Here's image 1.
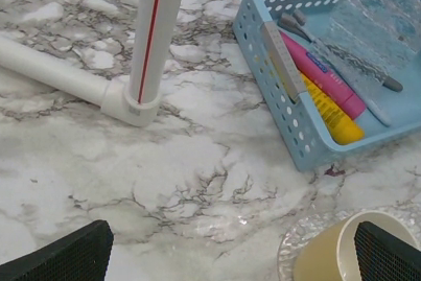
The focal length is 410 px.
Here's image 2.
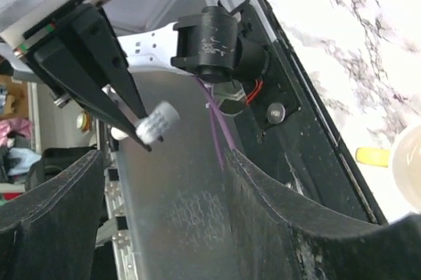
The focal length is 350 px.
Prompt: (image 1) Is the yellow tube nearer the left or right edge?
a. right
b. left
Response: a

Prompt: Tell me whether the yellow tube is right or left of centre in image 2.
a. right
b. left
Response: a

